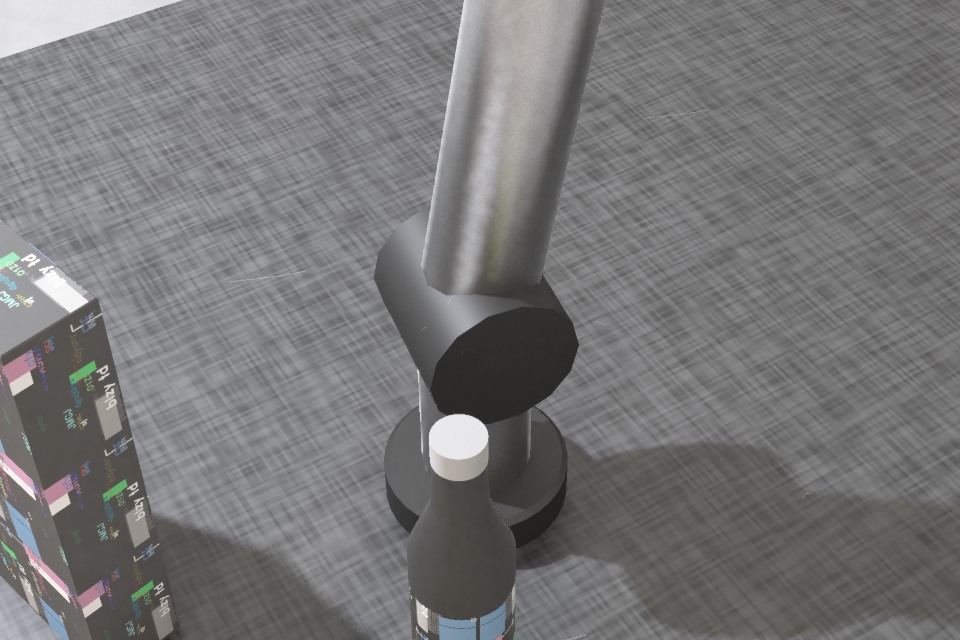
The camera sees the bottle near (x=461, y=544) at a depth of 81.4 centimetres.
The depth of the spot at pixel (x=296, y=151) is 131.4 centimetres.
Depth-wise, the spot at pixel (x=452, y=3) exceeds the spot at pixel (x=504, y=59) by 68.6 centimetres.
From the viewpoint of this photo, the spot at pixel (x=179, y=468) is 106.9 centimetres away.
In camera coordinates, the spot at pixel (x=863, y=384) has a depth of 112.0 centimetres.
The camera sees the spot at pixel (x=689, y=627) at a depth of 97.5 centimetres.
